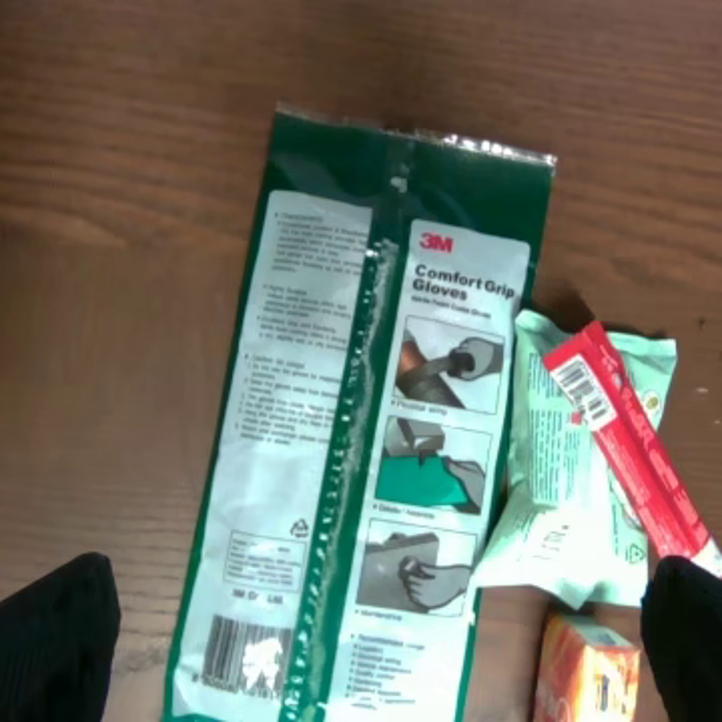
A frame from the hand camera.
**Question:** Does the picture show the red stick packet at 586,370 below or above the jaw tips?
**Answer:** In the picture, the red stick packet at 586,370 is above the jaw tips.

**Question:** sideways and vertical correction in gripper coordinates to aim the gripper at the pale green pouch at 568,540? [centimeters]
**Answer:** Shift 8.5 centimeters to the right and 12.3 centimeters down.

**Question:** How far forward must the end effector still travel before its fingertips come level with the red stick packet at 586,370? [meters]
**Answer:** 0.184 meters or so.

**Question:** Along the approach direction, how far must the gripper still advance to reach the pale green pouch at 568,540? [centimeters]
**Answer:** 15.2 centimeters or so.

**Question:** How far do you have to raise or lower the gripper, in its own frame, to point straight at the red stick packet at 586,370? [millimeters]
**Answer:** Move 56 millimeters down.

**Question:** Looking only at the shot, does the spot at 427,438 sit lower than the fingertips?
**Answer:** No.

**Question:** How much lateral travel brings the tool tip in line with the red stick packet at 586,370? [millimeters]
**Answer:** Just about 92 millimeters to the right.

